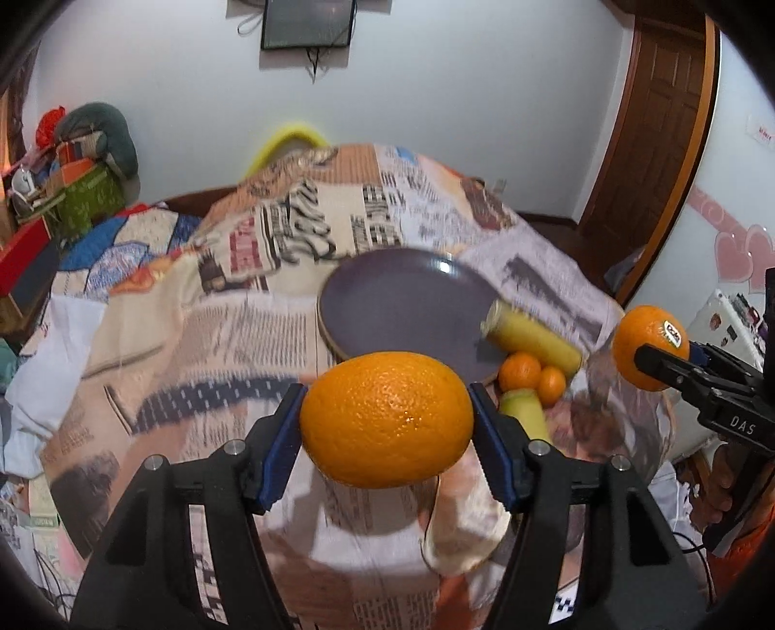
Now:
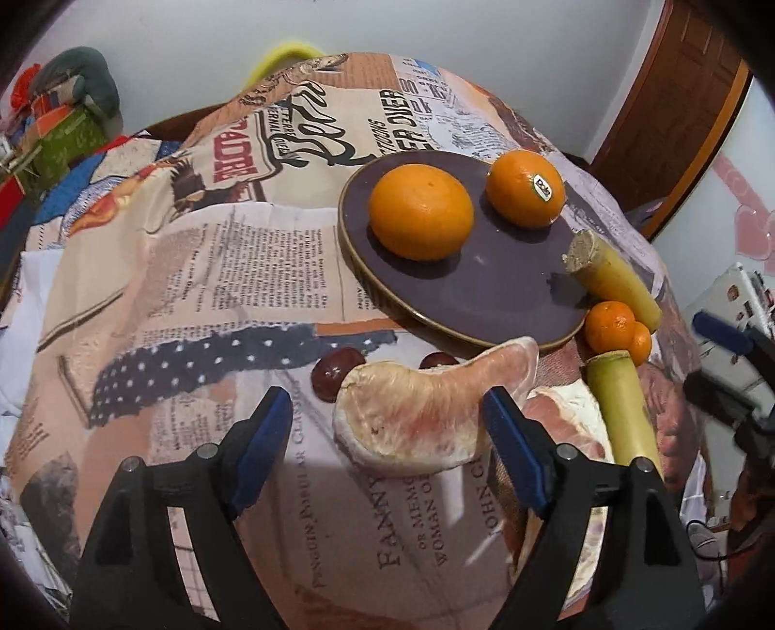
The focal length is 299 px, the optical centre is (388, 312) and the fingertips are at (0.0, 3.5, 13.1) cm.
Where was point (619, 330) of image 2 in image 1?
[522, 375]
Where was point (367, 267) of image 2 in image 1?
[334, 341]
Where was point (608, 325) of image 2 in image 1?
[511, 372]
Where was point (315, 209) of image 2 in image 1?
[302, 299]
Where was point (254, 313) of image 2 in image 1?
[260, 367]
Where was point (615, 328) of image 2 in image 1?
[519, 374]
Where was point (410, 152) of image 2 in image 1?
[375, 252]
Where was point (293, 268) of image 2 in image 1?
[286, 340]
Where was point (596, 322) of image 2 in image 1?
[503, 370]
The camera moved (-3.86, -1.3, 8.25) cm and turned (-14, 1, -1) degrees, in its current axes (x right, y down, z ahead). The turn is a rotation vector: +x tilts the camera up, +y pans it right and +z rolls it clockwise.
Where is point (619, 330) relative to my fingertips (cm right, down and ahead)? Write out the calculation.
In image 1: (522, 375)
Lens distortion: too large to triangulate
Depth ≈ 14.2 cm
Right of the camera ≈ 14.1 cm
Down from the camera ≈ 1.1 cm
Offset = (right, down, depth) - fingertips = (14.1, 1.1, 14.2) - (0.0, 3.5, 13.1) = (14.1, -2.4, 1.1) cm
Between the fingers? no
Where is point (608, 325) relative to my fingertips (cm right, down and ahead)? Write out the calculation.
In image 1: (511, 372)
Lens distortion: too large to triangulate
Depth ≈ 14.5 cm
Right of the camera ≈ 13.3 cm
Down from the camera ≈ 0.8 cm
Offset = (right, down, depth) - fingertips = (13.3, 0.8, 14.5) - (0.0, 3.5, 13.1) = (13.3, -2.7, 1.4) cm
Between the fingers? no
